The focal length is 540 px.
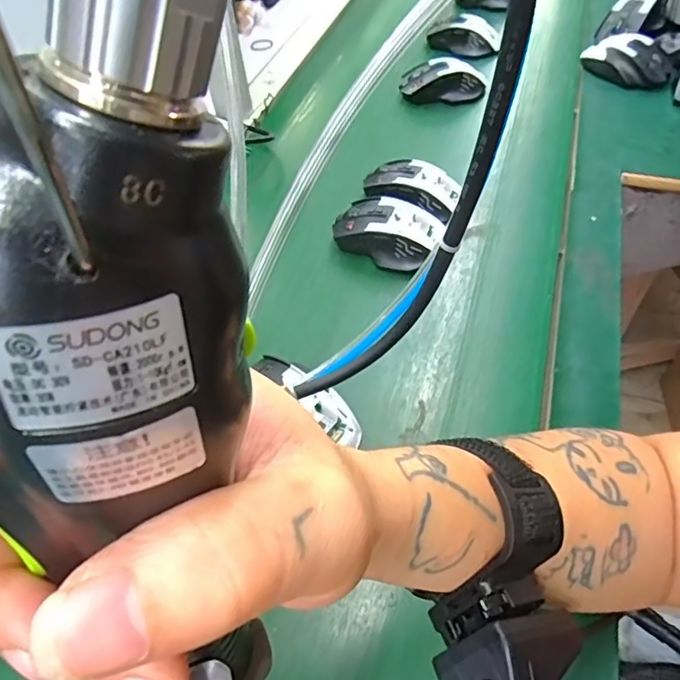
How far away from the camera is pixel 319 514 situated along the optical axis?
0.347ft

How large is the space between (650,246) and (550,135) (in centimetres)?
18.7

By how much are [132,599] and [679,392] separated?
134.9 cm

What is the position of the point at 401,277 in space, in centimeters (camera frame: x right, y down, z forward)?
(6.0, -6.1, 52.4)

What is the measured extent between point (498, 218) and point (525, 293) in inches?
3.98

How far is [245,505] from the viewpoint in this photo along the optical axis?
0.315 feet

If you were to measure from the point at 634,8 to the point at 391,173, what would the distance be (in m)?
0.49

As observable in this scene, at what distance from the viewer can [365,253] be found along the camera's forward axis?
53.7 cm

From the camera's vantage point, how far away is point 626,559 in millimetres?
243

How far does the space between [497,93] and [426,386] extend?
0.29 m

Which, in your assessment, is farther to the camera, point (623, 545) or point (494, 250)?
point (494, 250)

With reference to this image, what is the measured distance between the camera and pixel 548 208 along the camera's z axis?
0.59 meters

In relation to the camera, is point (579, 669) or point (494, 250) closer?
point (579, 669)

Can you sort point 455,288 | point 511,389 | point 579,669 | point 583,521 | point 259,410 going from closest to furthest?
point 259,410 < point 583,521 < point 579,669 < point 511,389 < point 455,288

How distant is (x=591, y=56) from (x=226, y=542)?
85.5 centimetres

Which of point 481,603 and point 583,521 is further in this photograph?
point 583,521

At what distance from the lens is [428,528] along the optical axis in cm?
18.3

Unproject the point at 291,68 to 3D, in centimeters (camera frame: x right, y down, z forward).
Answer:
(-7.0, -39.1, 77.6)

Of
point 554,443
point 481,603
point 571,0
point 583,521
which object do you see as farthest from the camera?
point 571,0

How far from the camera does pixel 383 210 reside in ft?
1.73

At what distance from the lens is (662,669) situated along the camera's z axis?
1.331 ft

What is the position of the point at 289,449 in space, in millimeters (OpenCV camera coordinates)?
(-12, 26, 128)

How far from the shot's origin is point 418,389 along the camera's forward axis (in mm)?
446
